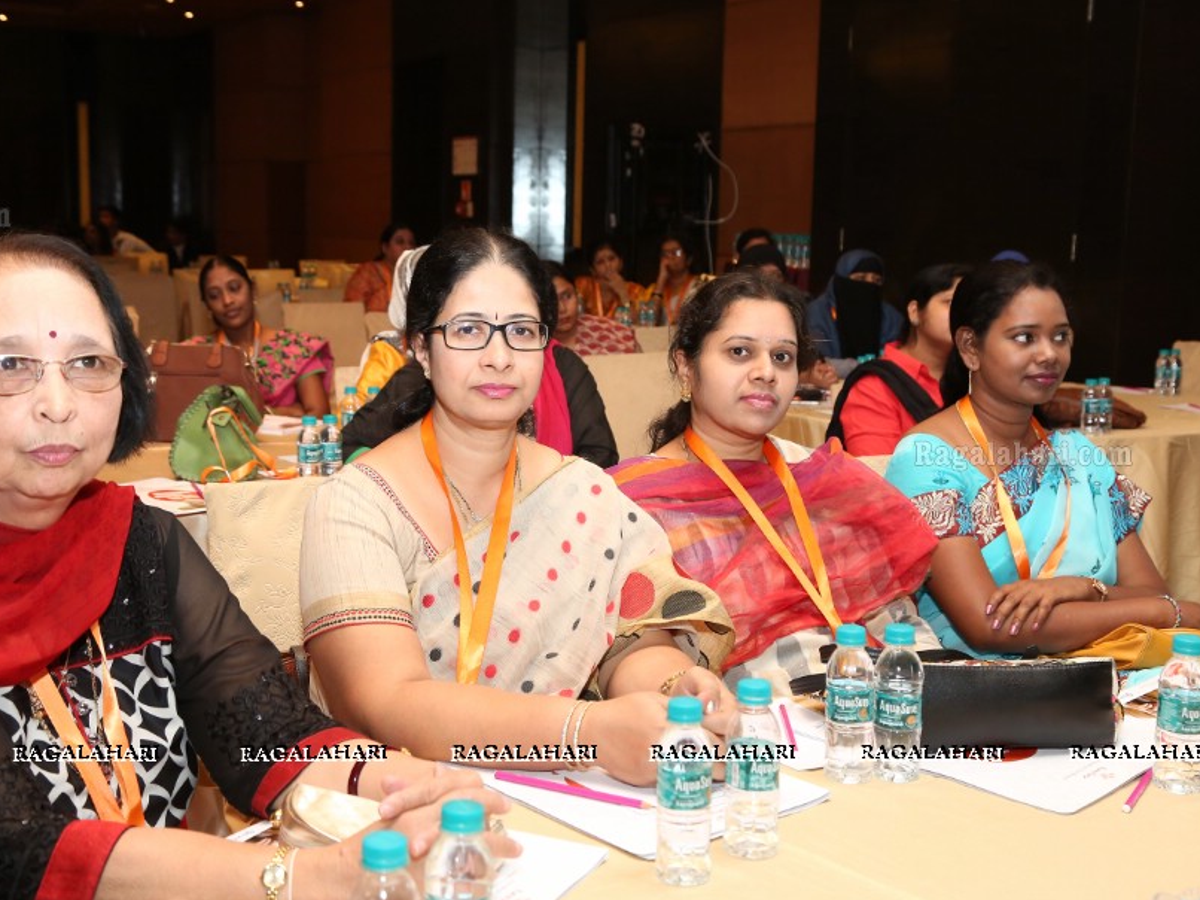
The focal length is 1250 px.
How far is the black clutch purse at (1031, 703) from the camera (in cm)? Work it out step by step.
Opposite edges: (922, 703), (1116, 706)
True span ≈ 23.9 cm
Apparent span = √((1116 − 922)² + (706 − 703)²) = 194 px
Distance = focal length × true span / apparent span = 1250 × 23.9 / 194 = 154.0 cm
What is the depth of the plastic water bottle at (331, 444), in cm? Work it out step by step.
Opposite edges: (330, 413), (332, 474)
True span ≈ 16.0 cm
Apparent span = √((332 − 330)² + (474 − 413)²) = 61 px
Distance = focal length × true span / apparent span = 1250 × 16.0 / 61 = 327.9 cm
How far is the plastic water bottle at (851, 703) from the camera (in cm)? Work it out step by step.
Opposite edges: (850, 623), (850, 783)
True span ≈ 19.3 cm
Apparent span = 783 − 623 = 160 px
Distance = focal length × true span / apparent span = 1250 × 19.3 / 160 = 150.8 cm
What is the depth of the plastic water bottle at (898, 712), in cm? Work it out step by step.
Opposite edges: (901, 622), (895, 782)
True span ≈ 19.3 cm
Apparent span = √((901 − 895)² + (782 − 622)²) = 160 px
Distance = focal length × true span / apparent span = 1250 × 19.3 / 160 = 150.8 cm
